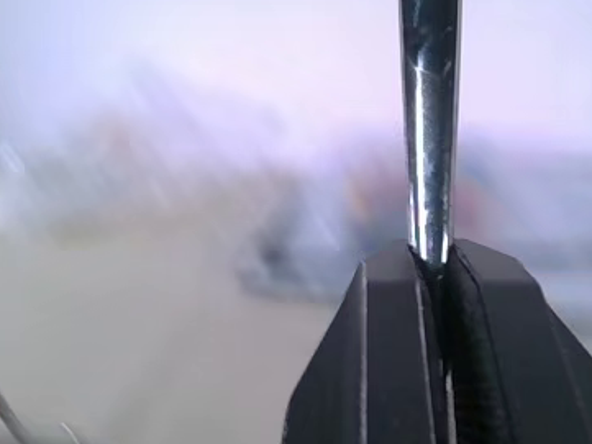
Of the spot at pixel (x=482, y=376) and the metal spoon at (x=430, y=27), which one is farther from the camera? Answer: Probably the metal spoon at (x=430, y=27).
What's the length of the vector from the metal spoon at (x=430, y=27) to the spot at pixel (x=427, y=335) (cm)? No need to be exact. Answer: About 4 cm apart.
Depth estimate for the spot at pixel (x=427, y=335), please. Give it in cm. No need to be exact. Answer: The spot at pixel (x=427, y=335) sits about 7 cm away.
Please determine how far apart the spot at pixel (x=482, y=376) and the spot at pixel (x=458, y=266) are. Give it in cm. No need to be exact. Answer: Straight line: 2 cm.
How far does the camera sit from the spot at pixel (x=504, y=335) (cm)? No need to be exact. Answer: 7 cm or so.
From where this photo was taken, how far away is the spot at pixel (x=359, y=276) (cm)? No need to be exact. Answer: 8 cm, roughly.
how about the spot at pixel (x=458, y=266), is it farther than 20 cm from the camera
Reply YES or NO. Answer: NO
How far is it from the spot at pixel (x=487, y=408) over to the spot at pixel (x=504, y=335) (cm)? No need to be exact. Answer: About 1 cm.
